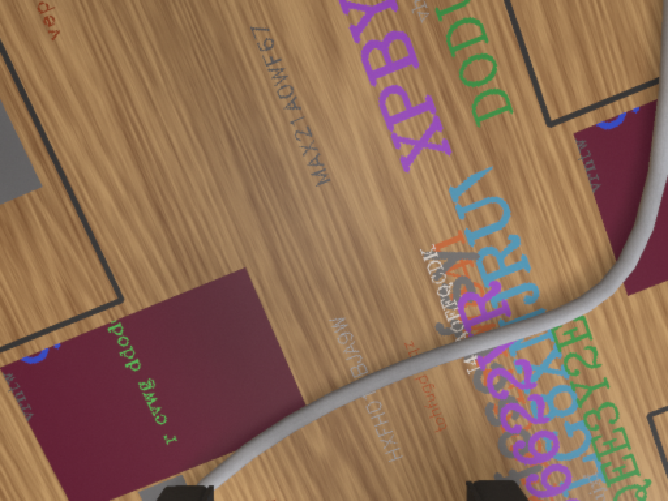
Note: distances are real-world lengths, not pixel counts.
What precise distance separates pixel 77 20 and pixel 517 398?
205mm

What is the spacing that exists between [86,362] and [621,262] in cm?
19.6

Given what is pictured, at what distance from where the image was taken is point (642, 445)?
0.208 metres

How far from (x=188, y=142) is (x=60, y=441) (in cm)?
12.1

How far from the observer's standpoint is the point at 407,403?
20.4 cm

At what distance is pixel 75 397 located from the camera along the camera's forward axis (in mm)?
202

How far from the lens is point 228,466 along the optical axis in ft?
0.658

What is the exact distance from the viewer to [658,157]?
0.616ft

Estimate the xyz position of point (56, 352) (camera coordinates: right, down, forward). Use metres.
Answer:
(-0.101, 0.037, 0.199)

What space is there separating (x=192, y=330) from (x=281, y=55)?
102 millimetres

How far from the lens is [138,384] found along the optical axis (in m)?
0.202

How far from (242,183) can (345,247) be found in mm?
43

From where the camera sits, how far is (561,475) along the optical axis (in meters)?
0.210

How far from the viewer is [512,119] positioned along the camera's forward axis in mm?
190

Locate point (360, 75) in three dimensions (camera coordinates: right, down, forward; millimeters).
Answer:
(9, -60, 187)

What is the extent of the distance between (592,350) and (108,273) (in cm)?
17.9

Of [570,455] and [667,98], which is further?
[570,455]

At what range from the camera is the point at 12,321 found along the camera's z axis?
0.197 m

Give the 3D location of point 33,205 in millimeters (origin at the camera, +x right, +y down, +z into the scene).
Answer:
(-105, -16, 192)

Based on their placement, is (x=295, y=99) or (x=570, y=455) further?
(x=570, y=455)
